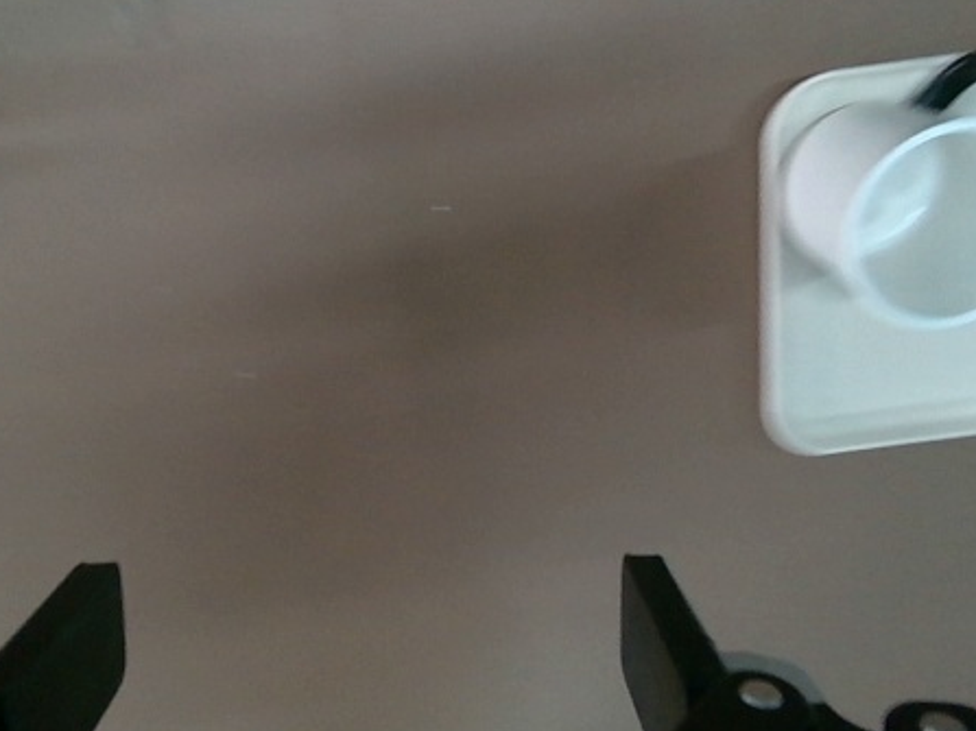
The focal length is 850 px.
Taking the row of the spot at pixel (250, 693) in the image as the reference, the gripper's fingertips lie above it.
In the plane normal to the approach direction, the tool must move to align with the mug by 11.0 inches right and 2.5 inches up.
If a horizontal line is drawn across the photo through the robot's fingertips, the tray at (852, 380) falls above it.
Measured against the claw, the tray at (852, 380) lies right.
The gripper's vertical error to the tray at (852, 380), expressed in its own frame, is 1.4 inches down.
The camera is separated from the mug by 17.9 inches.
